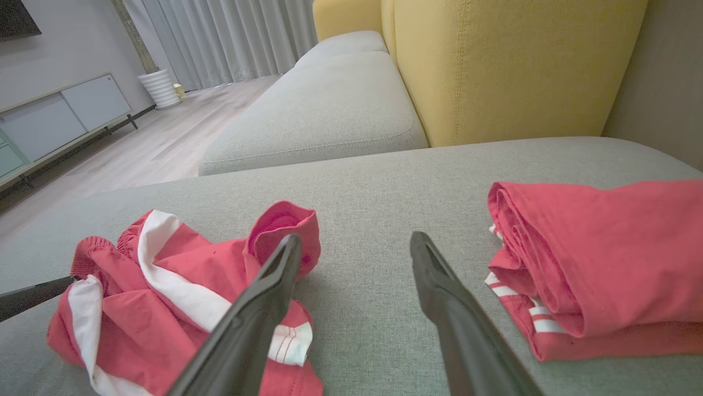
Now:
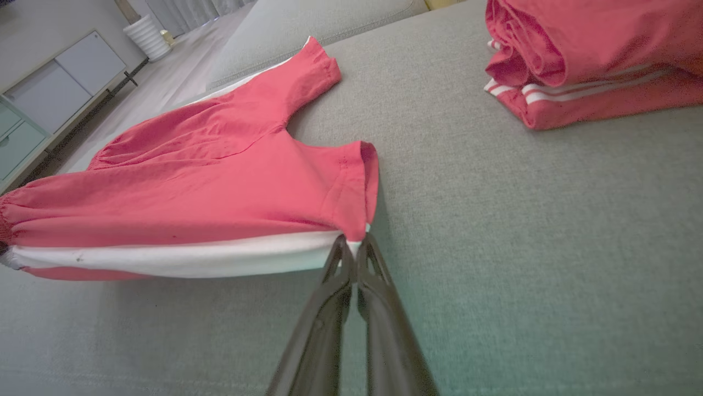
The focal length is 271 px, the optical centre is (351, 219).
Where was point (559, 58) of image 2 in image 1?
[576, 305]
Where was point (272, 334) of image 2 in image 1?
out of view
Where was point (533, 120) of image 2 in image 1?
[542, 355]
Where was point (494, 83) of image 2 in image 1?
[496, 281]
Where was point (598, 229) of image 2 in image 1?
out of view
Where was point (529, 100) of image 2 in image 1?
[538, 327]
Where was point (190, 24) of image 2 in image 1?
[204, 83]
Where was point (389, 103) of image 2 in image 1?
[383, 270]
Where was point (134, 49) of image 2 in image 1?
[144, 95]
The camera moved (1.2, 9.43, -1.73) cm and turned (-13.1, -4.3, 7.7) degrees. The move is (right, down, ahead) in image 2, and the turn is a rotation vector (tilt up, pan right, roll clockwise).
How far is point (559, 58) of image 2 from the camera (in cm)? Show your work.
Same point in image 1: (576, 305)
Lens distortion: too large to triangulate
Depth by eye ≈ 15.8 cm
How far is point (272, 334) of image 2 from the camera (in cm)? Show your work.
Same point in image 1: out of view, so can't triangulate
Depth by eye ≈ 18.0 cm
